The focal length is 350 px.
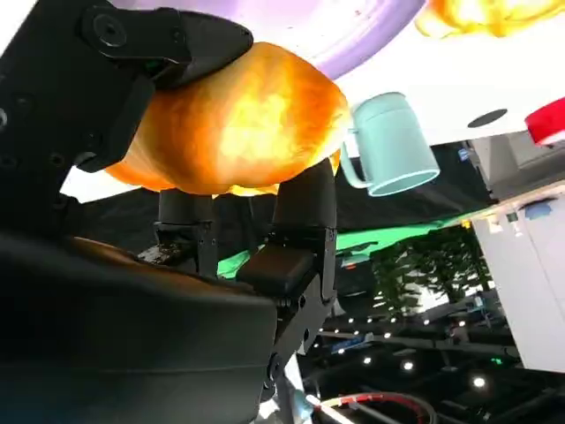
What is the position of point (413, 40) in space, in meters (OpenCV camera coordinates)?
(0.109, -0.146, 0.286)

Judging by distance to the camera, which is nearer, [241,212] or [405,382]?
[241,212]

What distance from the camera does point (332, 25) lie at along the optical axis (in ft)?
0.781

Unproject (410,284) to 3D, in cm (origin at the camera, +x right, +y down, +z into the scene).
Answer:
(147.2, 80.8, 399.5)

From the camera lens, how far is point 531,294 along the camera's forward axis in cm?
238.8

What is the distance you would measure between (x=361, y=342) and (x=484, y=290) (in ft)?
5.470

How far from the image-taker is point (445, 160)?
997mm

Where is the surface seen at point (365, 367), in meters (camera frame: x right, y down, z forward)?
(1.087, 2.001, 4.505)

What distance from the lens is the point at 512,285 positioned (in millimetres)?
2517

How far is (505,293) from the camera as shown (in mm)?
2595

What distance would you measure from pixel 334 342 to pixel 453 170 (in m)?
4.174

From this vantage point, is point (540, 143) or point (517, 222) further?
point (517, 222)

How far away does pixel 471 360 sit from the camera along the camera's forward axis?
392.1cm

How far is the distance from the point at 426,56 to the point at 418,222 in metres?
0.669

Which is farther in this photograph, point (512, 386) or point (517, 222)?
point (512, 386)

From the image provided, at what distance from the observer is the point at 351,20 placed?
0.237 m

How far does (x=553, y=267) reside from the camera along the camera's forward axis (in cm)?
217.9

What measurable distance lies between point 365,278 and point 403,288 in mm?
1352

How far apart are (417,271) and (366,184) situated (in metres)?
3.980

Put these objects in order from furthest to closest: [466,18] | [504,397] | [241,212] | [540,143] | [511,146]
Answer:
[504,397], [511,146], [241,212], [540,143], [466,18]

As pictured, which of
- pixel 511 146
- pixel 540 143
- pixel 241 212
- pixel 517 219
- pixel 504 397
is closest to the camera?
pixel 540 143

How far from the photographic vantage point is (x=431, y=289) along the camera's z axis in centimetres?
398.7

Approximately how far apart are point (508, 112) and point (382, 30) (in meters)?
0.413
